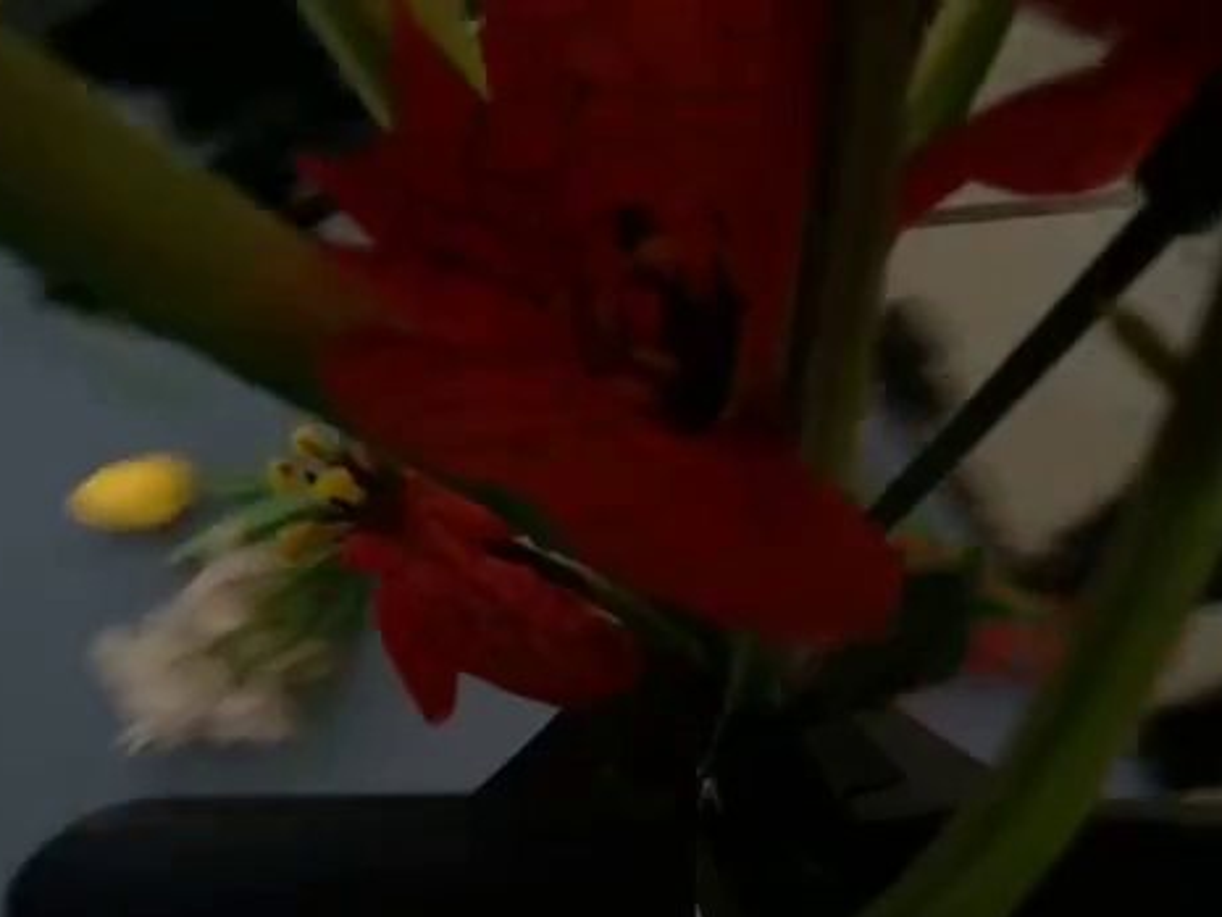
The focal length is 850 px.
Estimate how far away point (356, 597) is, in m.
0.411
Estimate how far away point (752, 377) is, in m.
0.071
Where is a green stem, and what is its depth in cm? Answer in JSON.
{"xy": [863, 161], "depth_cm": 6.3}
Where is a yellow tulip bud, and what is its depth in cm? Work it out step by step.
Pixel: (135, 495)
Opposite edges: (131, 461), (131, 529)
Size in pixels = 529 - 461 = 68 px
Actual size: about 3.4 cm
Depth = focal length * actual size / size in pixels = 850 * 3.4 / 68 = 42.5 cm
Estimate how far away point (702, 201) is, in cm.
6.8
